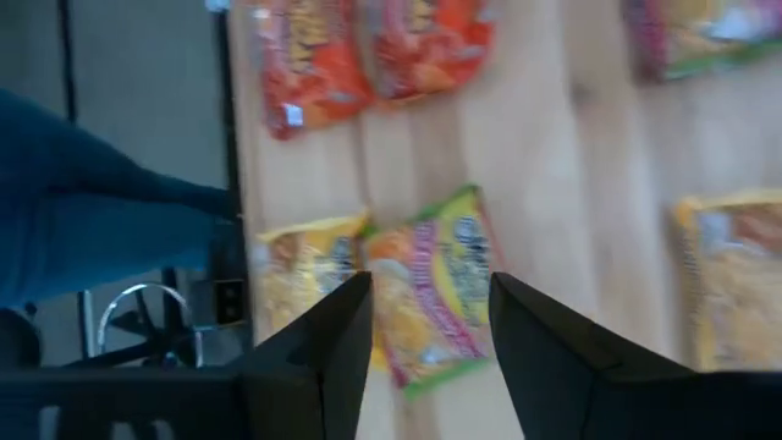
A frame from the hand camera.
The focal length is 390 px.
Looking from the camera, should the label 'the green packet at <433, 257> is on the left of the yellow packet at <728, 225>' be rejected? -> no
Tap the yellow packet at <728, 225> on its right side, camera view. Does the yellow packet at <728, 225> end up closer or farther, relative to the green packet at <433, 257>? -> closer
